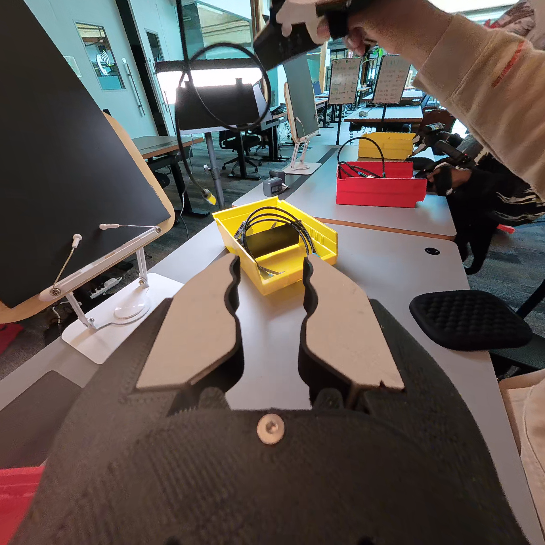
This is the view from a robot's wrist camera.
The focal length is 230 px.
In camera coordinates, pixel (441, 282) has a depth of 20.5 in.
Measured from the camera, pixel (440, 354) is 15.3 in away.
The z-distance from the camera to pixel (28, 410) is 14.0 in.
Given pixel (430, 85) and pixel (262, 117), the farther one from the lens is pixel (262, 117).
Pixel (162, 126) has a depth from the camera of 191.1 in.
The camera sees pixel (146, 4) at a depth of 162.4 in.
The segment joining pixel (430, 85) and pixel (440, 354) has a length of 16.0 in.
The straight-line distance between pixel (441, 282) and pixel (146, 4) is 259.9 in.
